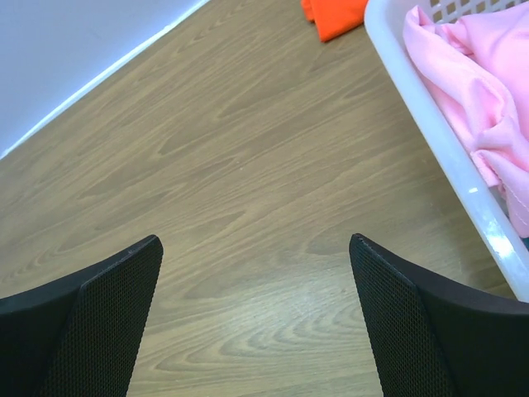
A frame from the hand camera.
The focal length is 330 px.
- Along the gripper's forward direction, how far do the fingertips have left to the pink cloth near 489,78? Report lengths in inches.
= 3.1
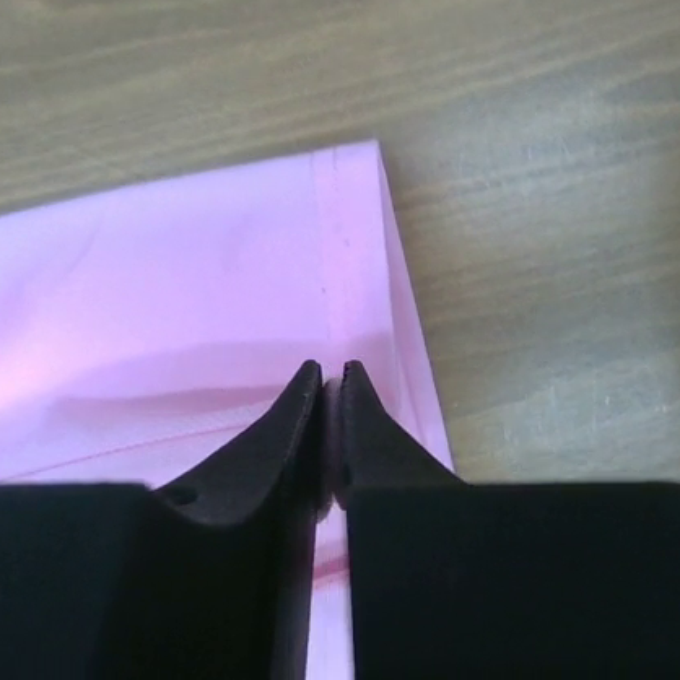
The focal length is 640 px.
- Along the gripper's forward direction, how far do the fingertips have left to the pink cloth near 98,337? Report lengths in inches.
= 1.4
